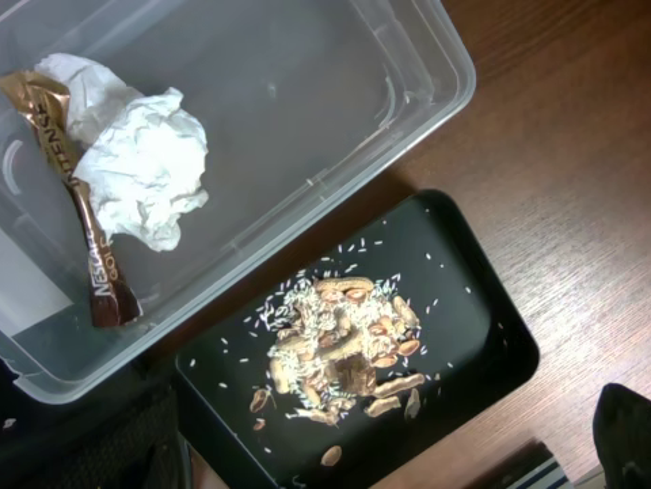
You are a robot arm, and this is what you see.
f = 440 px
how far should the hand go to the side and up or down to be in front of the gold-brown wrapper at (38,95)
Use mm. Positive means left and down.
(214, -42)

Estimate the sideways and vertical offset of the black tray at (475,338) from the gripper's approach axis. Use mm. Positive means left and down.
(-82, 173)

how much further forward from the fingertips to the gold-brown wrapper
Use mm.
209

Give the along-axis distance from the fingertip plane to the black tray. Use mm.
255

